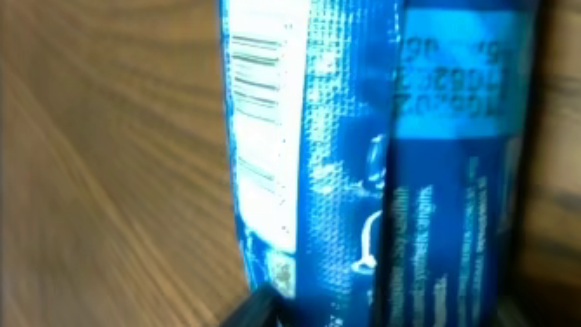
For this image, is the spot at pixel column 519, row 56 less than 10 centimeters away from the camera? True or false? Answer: True
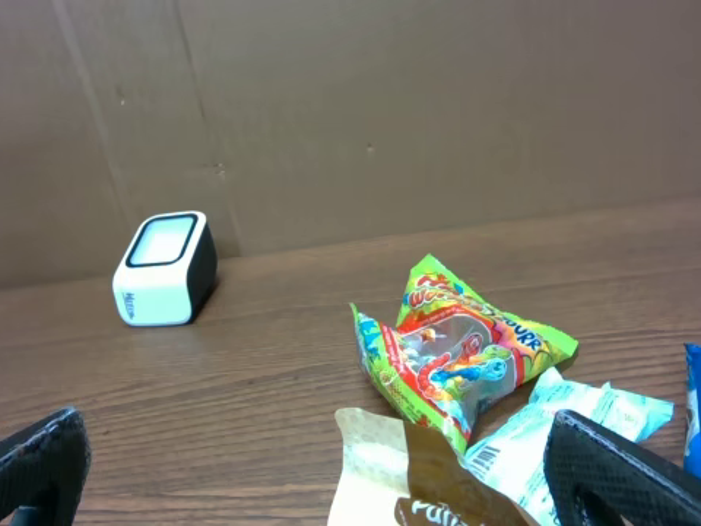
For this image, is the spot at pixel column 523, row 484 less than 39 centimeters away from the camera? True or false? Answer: True
